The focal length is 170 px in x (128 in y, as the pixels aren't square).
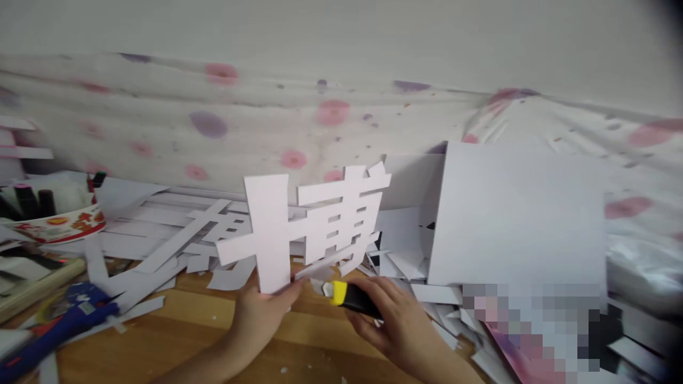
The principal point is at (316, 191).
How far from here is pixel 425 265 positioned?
15.71 inches

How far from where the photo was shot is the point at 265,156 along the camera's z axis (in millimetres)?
485

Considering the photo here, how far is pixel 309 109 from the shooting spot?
39.6cm

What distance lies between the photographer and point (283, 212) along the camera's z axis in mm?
179

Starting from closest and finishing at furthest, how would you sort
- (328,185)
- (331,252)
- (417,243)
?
(328,185)
(331,252)
(417,243)

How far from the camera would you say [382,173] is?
0.905 ft

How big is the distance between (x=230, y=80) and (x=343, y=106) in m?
0.26

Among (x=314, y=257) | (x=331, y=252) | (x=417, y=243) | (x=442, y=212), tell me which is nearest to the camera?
(x=314, y=257)

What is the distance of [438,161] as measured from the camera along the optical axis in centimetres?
43.7

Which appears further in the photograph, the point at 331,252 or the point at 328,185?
the point at 331,252

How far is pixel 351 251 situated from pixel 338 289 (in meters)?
0.12

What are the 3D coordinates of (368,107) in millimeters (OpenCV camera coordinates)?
(117, -252, 382)

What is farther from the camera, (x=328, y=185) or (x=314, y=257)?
(x=314, y=257)

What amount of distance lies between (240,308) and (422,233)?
481mm

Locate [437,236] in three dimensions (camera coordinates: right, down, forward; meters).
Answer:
(0.272, 0.133, 0.382)

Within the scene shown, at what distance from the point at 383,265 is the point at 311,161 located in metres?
0.40

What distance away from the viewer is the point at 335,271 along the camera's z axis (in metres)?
0.31

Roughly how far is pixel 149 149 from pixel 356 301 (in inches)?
28.66

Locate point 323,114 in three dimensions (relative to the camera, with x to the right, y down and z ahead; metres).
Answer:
(0.016, -0.242, 0.401)

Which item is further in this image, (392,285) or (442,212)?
(442,212)

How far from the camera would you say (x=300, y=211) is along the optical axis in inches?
7.62

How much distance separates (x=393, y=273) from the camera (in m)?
0.38

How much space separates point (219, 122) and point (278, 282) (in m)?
0.49
